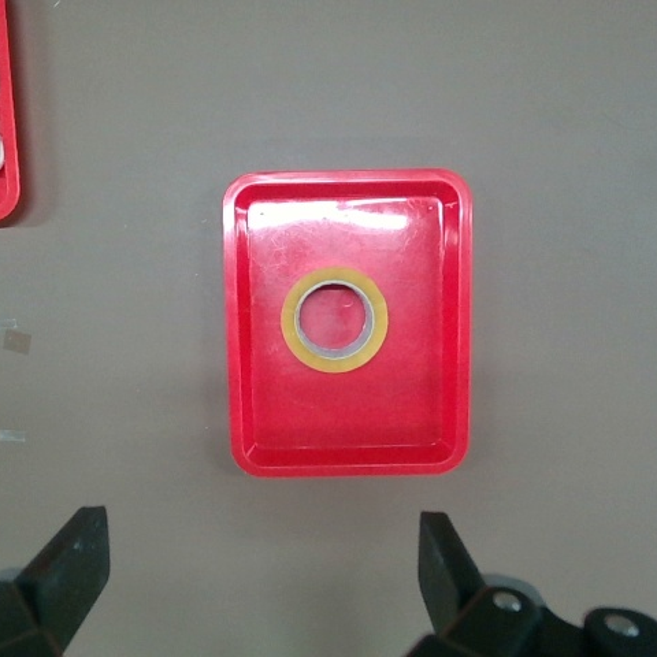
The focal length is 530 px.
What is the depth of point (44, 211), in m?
0.59
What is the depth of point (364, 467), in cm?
58.7
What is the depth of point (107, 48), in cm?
57.4
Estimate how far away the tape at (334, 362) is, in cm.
57.5
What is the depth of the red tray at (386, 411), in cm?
57.6
